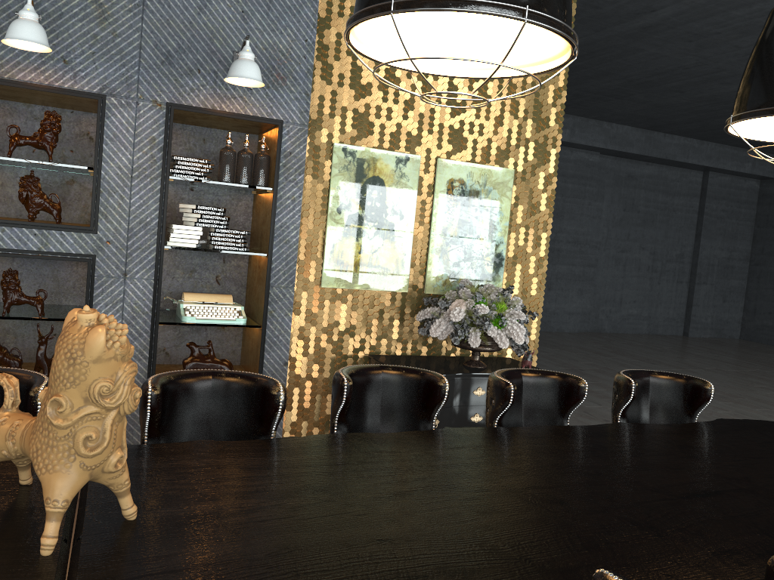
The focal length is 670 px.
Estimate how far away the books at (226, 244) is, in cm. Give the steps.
Edge pixels: (211, 244), (247, 245)
True size ~ 24.9 cm
Apparent size = sqrt((247 - 211)**2 + (245 - 244)**2) = 36 px
Depth = focal length * true size / apparent size = 670 * 24.9 / 36 = 463.4 cm
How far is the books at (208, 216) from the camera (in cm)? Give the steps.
Edge pixels: (182, 217), (228, 217)
True size ~ 30.7 cm
Apparent size = 228 - 182 = 46 px
Depth = focal length * true size / apparent size = 670 * 30.7 / 46 = 447.2 cm
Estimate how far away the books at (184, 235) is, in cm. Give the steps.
Edge pixels: (169, 236), (201, 235)
True size ~ 21.1 cm
Apparent size = sqrt((201 - 169)**2 + (236 - 235)**2) = 32 px
Depth = focal length * true size / apparent size = 670 * 21.1 / 32 = 441.8 cm
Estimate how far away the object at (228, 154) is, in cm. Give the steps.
Edge pixels: (229, 132), (225, 182)
True size ~ 33.8 cm
Apparent size = sqrt((229 - 225)**2 + (182 - 132)**2) = 50 px
Depth = focal length * true size / apparent size = 670 * 33.8 / 50 = 452.9 cm
